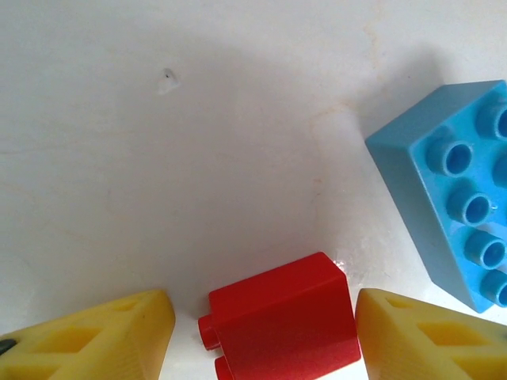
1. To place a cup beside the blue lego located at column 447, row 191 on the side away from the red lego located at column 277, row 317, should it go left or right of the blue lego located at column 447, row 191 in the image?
right
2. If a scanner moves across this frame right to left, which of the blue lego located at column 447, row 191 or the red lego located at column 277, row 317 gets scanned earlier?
the blue lego
